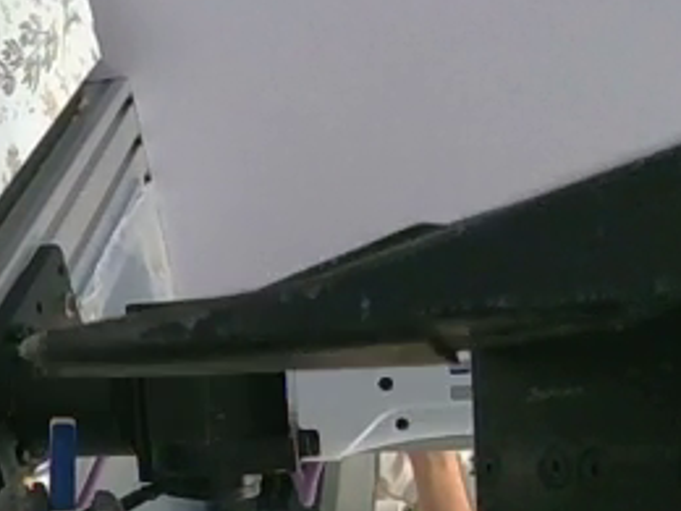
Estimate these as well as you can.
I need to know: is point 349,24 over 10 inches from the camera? yes
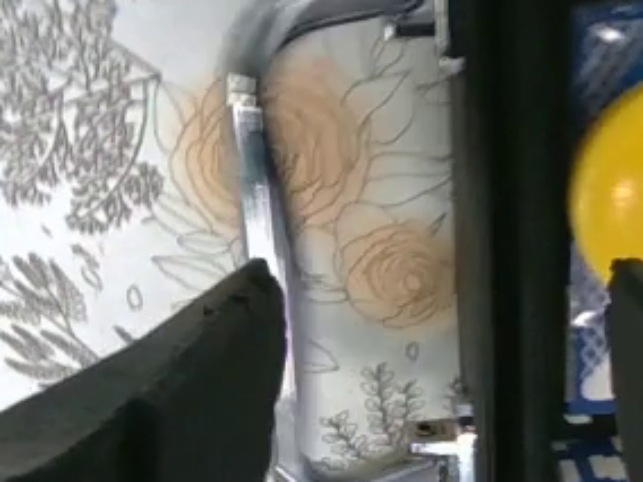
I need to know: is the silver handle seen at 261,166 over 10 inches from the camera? no
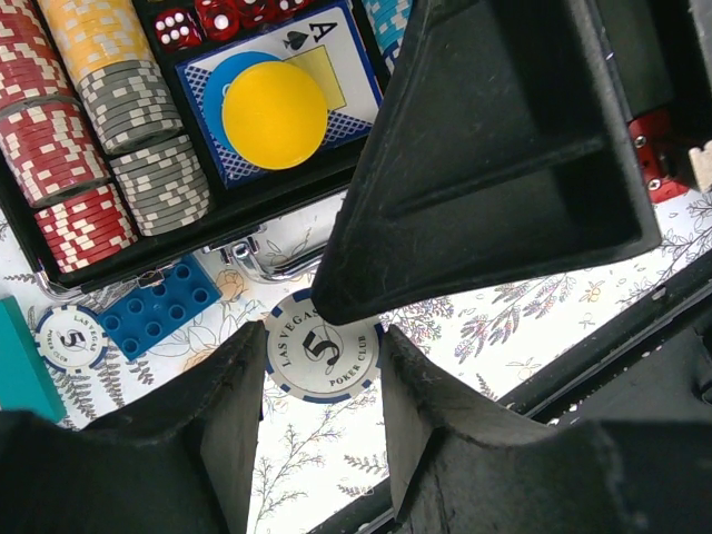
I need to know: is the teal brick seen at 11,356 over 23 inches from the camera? no
